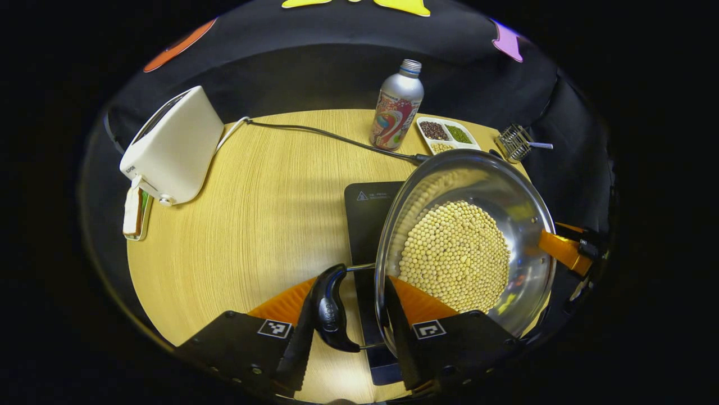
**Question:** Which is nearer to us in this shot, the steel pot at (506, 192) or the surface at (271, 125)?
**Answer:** steel pot at (506, 192)

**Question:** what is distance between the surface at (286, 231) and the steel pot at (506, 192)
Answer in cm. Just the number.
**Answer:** 27.6

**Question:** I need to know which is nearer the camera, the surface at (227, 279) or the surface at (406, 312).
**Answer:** surface at (406, 312)

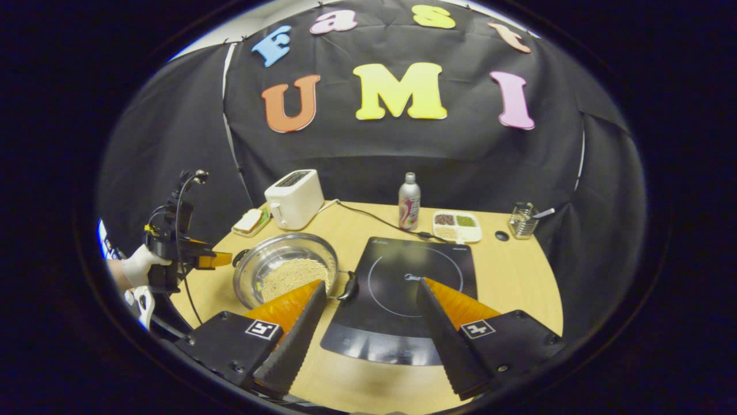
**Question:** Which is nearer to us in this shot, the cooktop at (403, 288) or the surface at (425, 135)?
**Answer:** cooktop at (403, 288)

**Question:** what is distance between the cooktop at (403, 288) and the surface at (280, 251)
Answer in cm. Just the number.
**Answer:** 33.7

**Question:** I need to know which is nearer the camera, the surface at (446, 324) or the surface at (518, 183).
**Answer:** surface at (446, 324)

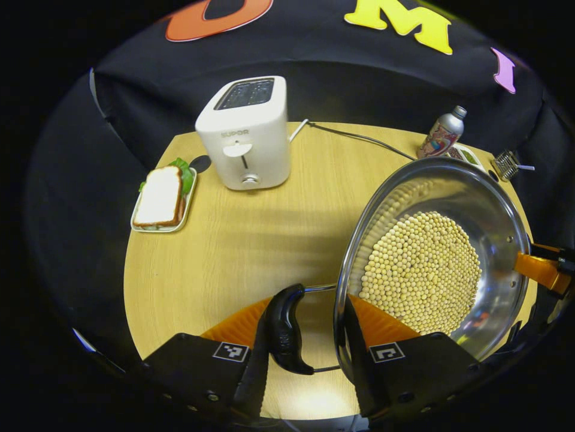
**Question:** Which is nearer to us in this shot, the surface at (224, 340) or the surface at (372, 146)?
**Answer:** surface at (224, 340)

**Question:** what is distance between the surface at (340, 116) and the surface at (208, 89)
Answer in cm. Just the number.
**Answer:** 31.1

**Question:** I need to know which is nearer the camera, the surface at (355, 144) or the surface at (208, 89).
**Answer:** surface at (355, 144)

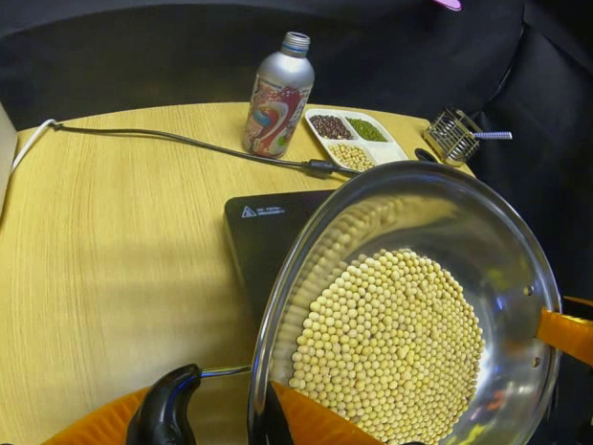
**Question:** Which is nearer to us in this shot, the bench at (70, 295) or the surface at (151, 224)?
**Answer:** bench at (70, 295)

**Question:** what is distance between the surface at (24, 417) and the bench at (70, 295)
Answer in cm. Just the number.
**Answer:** 10.1

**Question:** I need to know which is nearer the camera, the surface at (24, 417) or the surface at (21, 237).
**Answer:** surface at (24, 417)

